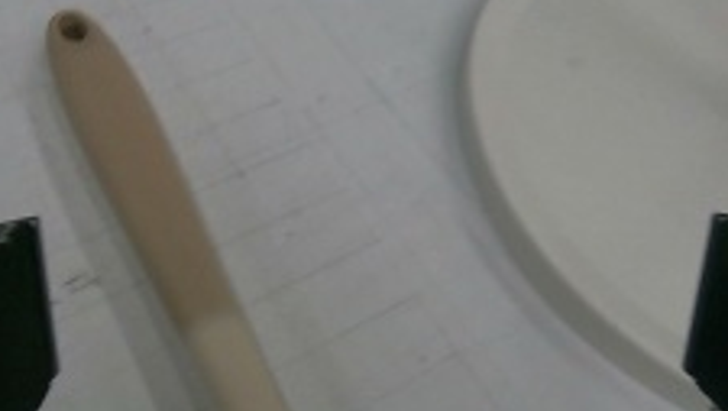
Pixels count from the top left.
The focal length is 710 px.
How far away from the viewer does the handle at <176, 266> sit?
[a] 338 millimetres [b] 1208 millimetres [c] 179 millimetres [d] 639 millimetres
c
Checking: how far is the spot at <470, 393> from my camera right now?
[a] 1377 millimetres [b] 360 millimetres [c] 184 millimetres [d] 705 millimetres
c
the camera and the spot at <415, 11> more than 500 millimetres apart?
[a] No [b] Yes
a
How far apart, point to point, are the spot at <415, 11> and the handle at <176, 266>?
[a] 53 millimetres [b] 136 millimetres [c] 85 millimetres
b
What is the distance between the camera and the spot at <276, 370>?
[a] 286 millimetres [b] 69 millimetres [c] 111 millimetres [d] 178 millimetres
d
